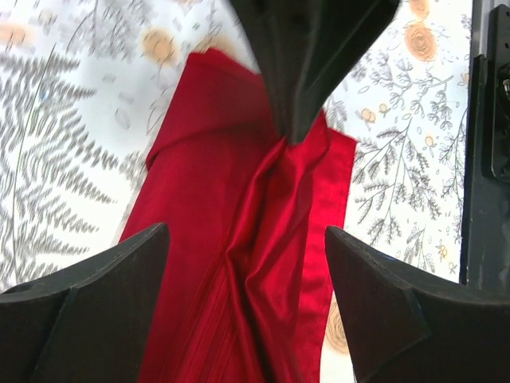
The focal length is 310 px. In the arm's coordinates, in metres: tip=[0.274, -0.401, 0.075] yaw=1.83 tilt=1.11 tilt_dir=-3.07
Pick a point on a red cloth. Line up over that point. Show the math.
Red cloth: pixel (247, 201)
Going straight down, the gripper lands at: (219, 238)
Gap right in the image ≈ 0.015 m
Gap up in the image ≈ 0.022 m
Image right, in the arm's axes = (cos(yaw), sin(yaw)) = (cos(1.83), sin(1.83)) = (-0.256, 0.967)
Image up, in the arm's axes = (-sin(yaw), cos(yaw)) = (-0.967, -0.256)
Move = gap right × image right + gap up × image up = 0.015 × (-0.256, 0.967) + 0.022 × (-0.967, -0.256) = (-0.025, 0.009) m
Goal = tip + move = (0.274, -0.401) + (-0.025, 0.009) = (0.249, -0.392) m
Distance to move = √((-0.025)² + 0.009²) = 0.027 m
Already lined up (within 0.02 m)? 0.027 ≥ 0.02, so no
